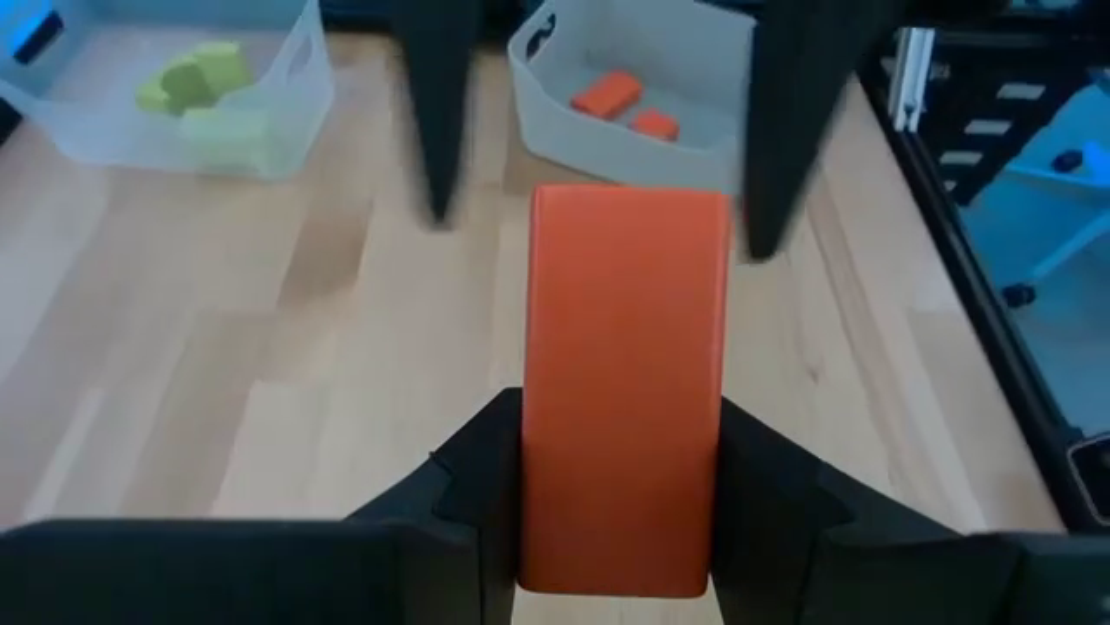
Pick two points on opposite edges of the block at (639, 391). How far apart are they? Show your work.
True span ≈ 3.1 cm
Opposite edges: (525, 386), (721, 396)
Apparent span = √((721 − 525)² + (396 − 386)²) = 196 px
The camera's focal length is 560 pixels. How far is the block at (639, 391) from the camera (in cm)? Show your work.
Distance = focal length × true span / apparent span = 560 × 3.1 / 196 = 8.9 cm
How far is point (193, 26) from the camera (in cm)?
50.3
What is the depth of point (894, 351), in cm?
37.0
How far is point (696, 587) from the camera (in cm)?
8.9
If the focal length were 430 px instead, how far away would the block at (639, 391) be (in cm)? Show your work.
Distance = focal length × true span / apparent span = 430 × 3.1 / 196 = 6.8 cm
